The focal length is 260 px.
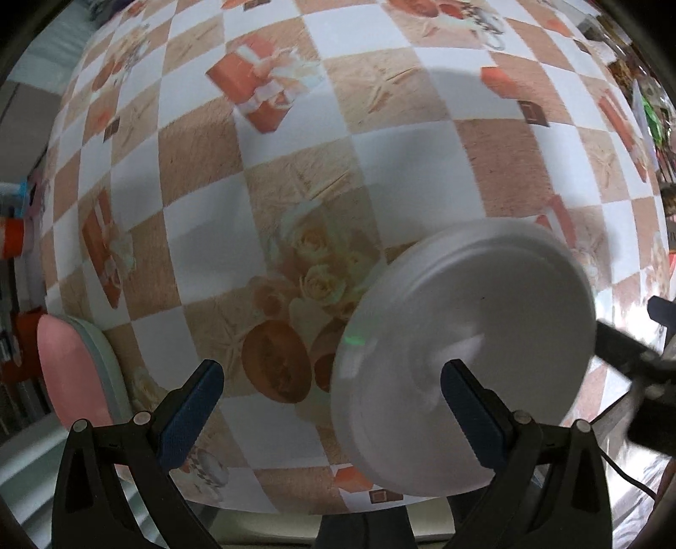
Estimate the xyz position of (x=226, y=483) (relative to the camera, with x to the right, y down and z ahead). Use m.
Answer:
(-0.095, 0.175, 0.170)

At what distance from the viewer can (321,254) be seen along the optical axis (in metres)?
0.14

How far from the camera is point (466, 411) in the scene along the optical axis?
8.1 centimetres

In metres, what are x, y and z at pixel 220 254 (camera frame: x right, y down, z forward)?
(-0.068, -0.021, 0.148)

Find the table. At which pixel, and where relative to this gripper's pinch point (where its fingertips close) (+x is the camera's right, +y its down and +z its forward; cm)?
[338, 178], offset (0.3, -9.6, 0.6)

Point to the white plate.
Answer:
[517, 338]

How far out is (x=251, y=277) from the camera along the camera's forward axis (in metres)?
0.15

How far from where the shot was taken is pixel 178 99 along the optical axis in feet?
0.45

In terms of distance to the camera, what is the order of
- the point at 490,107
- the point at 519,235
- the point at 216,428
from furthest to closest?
the point at 216,428, the point at 490,107, the point at 519,235

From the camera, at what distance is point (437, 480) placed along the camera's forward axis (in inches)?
3.75

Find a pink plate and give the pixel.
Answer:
(71,372)

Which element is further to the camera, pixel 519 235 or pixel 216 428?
pixel 216 428

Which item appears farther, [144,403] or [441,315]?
[144,403]

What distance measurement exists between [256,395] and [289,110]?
0.605 ft

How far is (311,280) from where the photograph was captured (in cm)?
14.5

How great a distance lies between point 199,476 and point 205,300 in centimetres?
17.5

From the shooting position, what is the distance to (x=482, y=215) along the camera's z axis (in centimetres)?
13.1

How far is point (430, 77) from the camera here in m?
0.12

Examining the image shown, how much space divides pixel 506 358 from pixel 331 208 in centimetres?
13.6

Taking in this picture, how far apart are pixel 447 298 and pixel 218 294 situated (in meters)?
0.13
